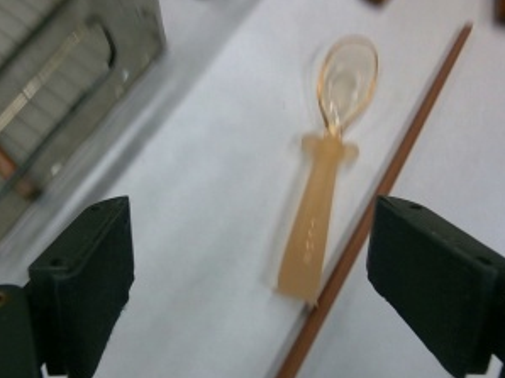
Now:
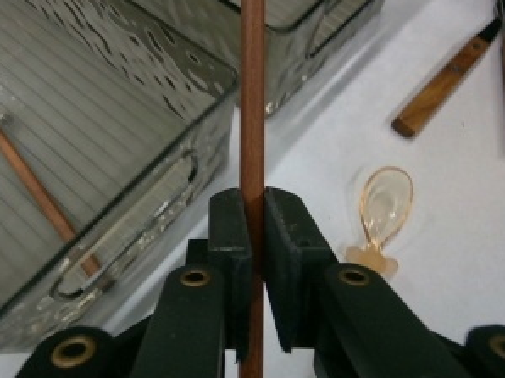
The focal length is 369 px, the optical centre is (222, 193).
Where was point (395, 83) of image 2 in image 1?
out of view
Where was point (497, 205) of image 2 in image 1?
[473, 79]
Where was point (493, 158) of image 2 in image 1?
[474, 24]
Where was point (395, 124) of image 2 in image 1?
out of view
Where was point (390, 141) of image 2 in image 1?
[356, 11]
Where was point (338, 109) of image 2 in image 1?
out of view
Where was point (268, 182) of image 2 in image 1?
[214, 67]
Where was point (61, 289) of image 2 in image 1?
out of view
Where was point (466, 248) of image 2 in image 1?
[435, 128]
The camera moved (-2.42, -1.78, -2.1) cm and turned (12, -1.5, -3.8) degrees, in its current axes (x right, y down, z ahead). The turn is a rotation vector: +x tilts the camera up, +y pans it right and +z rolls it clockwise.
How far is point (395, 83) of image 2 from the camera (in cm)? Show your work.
In image 1: out of view, so can't triangulate
Depth ≈ 25.5 cm
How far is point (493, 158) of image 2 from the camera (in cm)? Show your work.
In image 1: (474, 24)
Lens distortion: small
Without the rotation = (474, 24) rotated by (-12, 1.5, 3.8) degrees = (479, 124)
Parallax in y = 124 - 158 = -34 px
Pixels from centre = 124 - 193 = -69 px
Depth = (focal length · move down - pixels from centre · move ahead) / parallax = (369 · (-1.78) - (-69) · (-2.1)) / (-34) = (-656.82 - 144.9) / (-34) = -801.72 / (-34) = 23.6 cm
